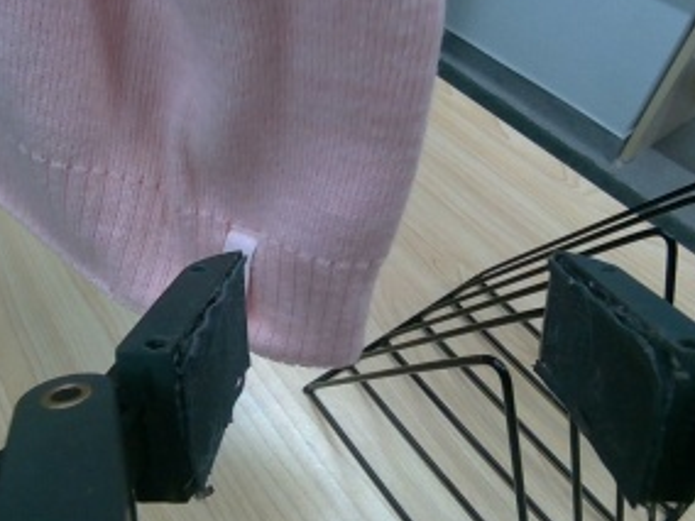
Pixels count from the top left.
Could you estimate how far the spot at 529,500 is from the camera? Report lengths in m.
~0.304 m
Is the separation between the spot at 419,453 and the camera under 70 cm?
Yes
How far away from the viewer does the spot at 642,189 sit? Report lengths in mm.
~1378 mm
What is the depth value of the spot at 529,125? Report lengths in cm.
~152.7 cm
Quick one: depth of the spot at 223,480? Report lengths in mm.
~302 mm
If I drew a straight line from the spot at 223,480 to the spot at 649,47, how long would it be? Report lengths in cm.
~137.9 cm
